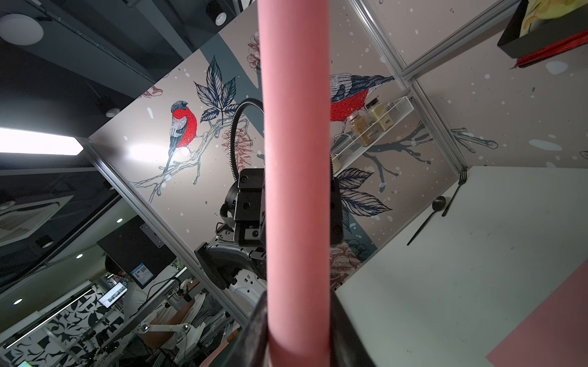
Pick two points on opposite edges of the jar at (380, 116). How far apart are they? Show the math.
Actual size: about 10.4 cm
Edges: (369, 102), (389, 127)
Size in pixels = sqrt((389 - 369)^2 + (127 - 102)^2) = 32 px
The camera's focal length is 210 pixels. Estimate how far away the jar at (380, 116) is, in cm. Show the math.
Distance = focal length * actual size / size in pixels = 210 * 10.4 / 32 = 68.2 cm
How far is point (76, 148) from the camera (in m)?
0.59
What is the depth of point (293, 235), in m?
0.06
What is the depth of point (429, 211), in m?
0.74
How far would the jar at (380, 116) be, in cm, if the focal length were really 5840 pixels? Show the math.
Distance = focal length * actual size / size in pixels = 5840 * 10.4 / 32 = 1898.0 cm
